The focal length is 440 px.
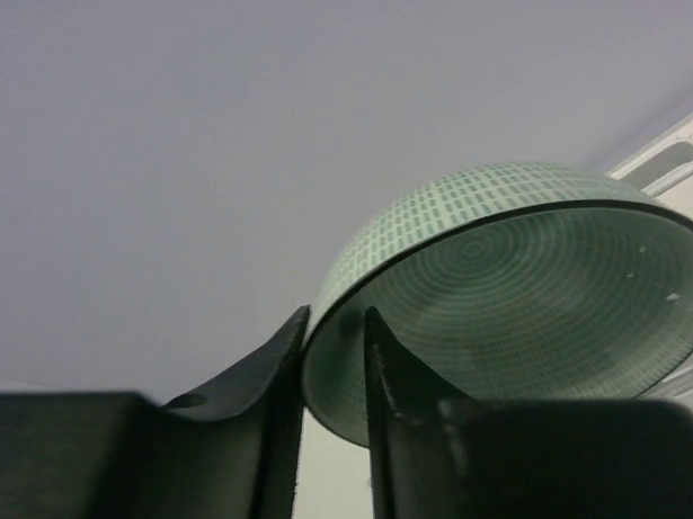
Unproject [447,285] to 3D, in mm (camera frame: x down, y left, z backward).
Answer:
(11, -41, -178)

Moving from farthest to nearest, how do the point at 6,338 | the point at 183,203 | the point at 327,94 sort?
the point at 6,338 → the point at 183,203 → the point at 327,94

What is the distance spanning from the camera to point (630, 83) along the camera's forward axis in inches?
14.12

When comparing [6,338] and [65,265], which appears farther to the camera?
[6,338]

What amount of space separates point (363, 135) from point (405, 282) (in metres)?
0.22

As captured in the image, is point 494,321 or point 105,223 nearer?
point 494,321

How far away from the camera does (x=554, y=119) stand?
1.226 feet

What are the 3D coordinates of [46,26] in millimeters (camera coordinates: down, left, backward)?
(-140, 180, -268)

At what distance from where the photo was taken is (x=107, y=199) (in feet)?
1.19

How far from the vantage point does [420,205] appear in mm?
115

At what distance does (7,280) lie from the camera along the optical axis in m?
0.41

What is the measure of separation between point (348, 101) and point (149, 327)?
333 mm

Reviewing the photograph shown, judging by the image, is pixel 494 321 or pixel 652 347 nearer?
pixel 652 347

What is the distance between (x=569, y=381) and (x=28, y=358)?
21.81 inches

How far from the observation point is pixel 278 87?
1.036ft

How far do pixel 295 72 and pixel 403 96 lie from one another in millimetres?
84

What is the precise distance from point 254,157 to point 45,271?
9.01 inches

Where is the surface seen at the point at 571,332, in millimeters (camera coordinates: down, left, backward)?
(28, -86, -165)

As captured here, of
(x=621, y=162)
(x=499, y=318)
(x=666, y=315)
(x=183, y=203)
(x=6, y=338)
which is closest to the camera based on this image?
(x=666, y=315)

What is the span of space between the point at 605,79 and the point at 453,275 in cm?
28.9

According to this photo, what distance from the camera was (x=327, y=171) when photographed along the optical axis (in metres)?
0.38

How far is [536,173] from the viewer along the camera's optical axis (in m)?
0.11

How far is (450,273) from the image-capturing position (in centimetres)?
17.5
